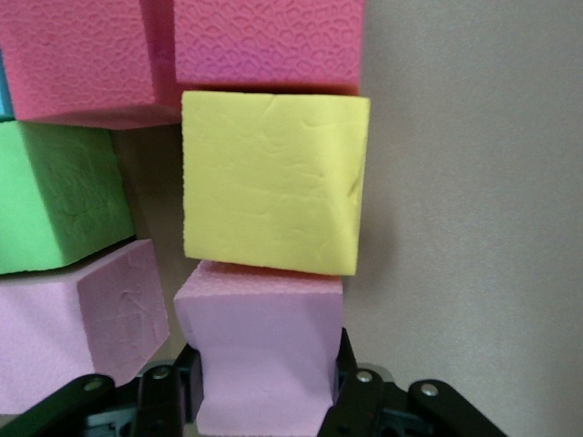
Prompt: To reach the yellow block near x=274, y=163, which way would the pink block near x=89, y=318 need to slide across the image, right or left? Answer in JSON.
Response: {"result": "right"}

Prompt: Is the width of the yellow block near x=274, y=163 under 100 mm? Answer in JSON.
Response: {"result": true}

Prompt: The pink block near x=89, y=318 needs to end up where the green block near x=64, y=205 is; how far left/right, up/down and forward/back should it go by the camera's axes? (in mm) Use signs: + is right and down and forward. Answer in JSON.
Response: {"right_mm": -12, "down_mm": -47, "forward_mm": 2}

